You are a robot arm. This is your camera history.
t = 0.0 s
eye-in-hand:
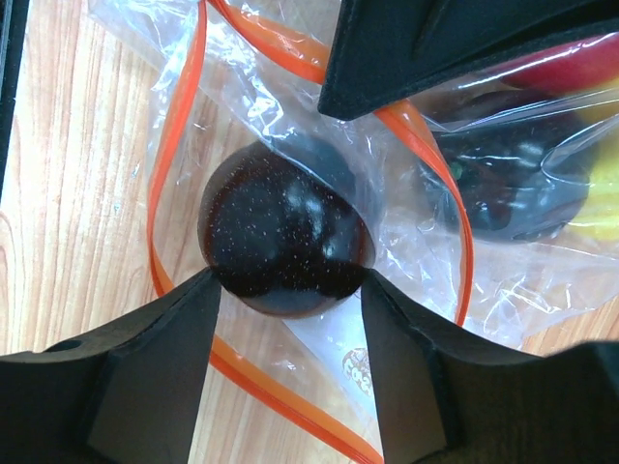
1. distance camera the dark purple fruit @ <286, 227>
It's about 12.3 centimetres away.
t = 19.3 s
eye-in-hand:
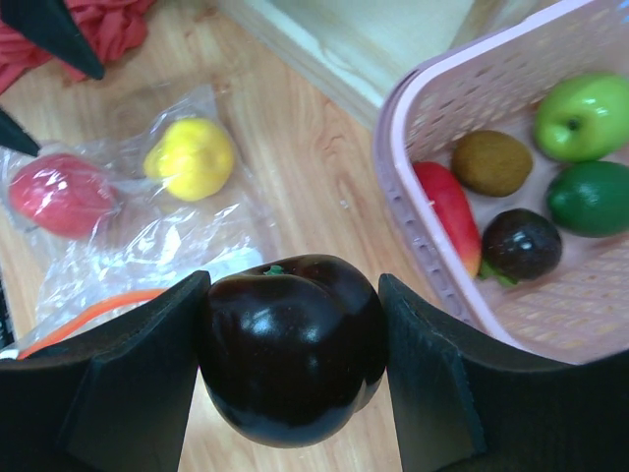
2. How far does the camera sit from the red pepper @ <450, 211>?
I'd say 32.8 centimetres.
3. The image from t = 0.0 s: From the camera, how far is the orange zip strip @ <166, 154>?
Maybe 15.2 centimetres.
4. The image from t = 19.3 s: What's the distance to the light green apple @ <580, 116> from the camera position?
It's roughly 32.5 centimetres from the lens.
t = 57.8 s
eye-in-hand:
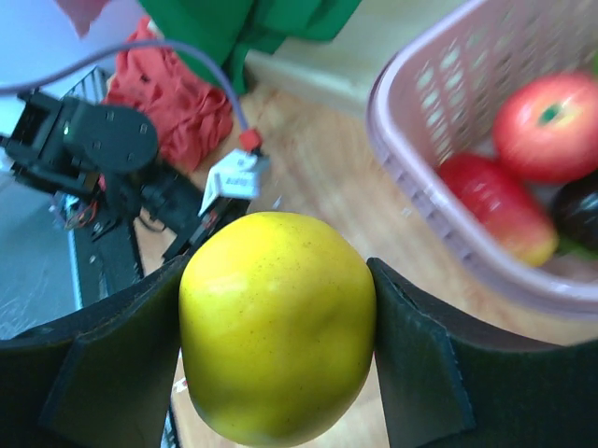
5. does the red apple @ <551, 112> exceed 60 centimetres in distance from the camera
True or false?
false
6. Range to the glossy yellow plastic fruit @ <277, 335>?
The glossy yellow plastic fruit @ <277, 335> sits about 9.8 centimetres away.
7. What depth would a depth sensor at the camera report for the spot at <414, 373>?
Its depth is about 9.2 centimetres.
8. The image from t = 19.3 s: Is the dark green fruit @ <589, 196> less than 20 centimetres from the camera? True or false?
false
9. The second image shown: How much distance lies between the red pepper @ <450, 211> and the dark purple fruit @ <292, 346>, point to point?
Estimated: 26.1 centimetres.
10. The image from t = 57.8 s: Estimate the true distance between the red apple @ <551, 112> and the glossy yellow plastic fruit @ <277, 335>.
Around 25.0 centimetres, point to point.
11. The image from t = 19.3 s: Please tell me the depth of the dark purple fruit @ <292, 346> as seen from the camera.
Its depth is about 10.5 centimetres.
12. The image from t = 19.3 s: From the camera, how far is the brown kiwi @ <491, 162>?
The depth is 33.8 centimetres.
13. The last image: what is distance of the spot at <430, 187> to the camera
I'd estimate 20.2 centimetres.
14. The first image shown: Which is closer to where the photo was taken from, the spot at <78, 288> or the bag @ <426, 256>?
It looks like the spot at <78, 288> is nearer.
